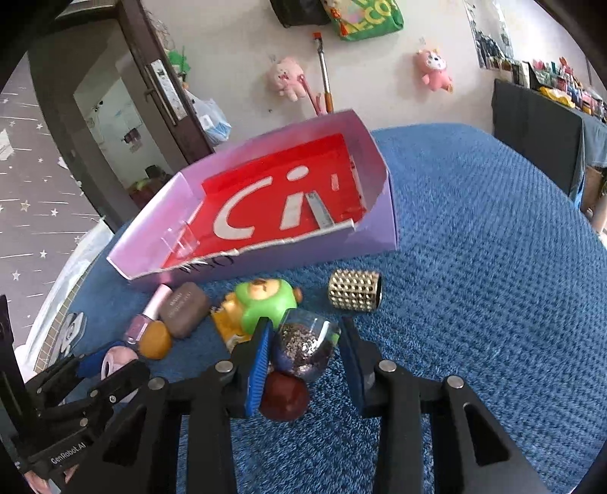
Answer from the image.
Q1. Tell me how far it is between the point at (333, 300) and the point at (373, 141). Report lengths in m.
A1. My estimate is 0.120 m.

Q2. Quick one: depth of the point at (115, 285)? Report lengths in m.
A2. Around 0.299 m.

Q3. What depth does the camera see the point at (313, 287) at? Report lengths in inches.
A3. I'd estimate 6.7 in.

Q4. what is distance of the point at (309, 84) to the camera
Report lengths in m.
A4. Its depth is about 0.870 m.

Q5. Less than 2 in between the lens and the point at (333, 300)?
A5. No.

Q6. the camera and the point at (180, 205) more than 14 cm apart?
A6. Yes.

